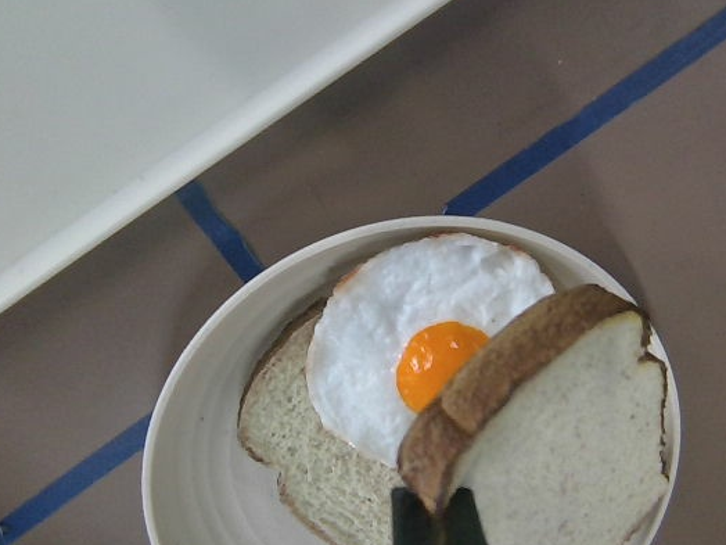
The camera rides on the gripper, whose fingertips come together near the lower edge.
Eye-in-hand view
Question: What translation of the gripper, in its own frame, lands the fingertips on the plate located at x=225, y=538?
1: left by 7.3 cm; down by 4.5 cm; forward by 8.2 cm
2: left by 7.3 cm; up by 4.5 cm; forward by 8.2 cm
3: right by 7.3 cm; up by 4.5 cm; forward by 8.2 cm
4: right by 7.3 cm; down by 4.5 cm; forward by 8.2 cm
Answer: 1

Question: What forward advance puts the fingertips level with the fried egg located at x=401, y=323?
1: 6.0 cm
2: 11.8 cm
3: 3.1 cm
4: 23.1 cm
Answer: 1

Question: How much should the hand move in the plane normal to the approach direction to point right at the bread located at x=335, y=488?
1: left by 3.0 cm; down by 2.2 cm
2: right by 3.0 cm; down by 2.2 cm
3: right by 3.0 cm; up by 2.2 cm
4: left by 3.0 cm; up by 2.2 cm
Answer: 1

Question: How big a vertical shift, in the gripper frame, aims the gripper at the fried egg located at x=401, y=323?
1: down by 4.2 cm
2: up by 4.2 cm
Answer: 2

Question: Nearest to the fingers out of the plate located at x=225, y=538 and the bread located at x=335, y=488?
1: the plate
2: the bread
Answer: 2

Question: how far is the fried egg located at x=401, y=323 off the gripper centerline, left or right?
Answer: Left by 0.6 cm

